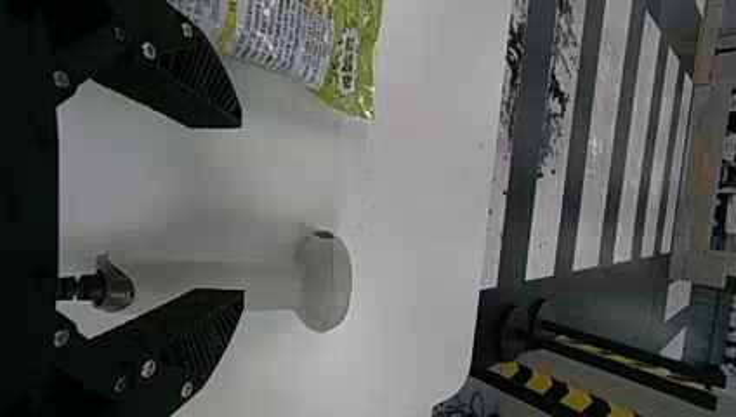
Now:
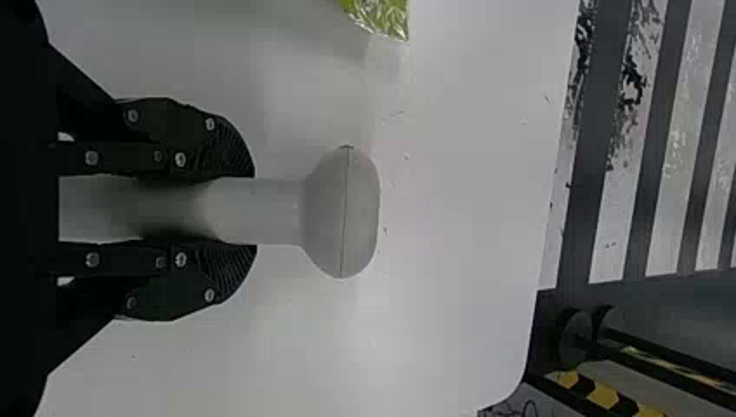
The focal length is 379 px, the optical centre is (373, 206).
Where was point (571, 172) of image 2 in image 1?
[508, 180]
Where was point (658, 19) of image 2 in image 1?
[576, 43]
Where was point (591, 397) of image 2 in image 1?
[529, 384]
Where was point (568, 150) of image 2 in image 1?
[504, 160]
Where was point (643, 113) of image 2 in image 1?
[566, 126]
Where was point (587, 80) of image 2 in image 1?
[518, 97]
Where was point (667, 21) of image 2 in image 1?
[583, 44]
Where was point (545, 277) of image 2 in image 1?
[487, 277]
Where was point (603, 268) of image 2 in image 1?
[536, 266]
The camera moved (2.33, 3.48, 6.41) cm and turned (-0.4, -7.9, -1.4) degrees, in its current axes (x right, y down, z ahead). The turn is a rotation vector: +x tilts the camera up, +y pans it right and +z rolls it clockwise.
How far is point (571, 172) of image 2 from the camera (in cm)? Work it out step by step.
Match in image 1: (508, 180)
Lens distortion: small
Without the rotation = (508, 180) rotated by (0.4, 7.9, 1.4) degrees = (571, 180)
Disparity in y = 180 - 172 = 8 px, too small to triangulate
Depth ~ 180.6 cm
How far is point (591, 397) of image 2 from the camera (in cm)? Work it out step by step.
Match in image 1: (529, 384)
Lens distortion: small
Without the rotation = (529, 384) rotated by (0.4, 7.9, 1.4) degrees = (589, 398)
Disparity in x = 589 - 591 = -2 px, too small to triangulate
Depth ~ 183.1 cm
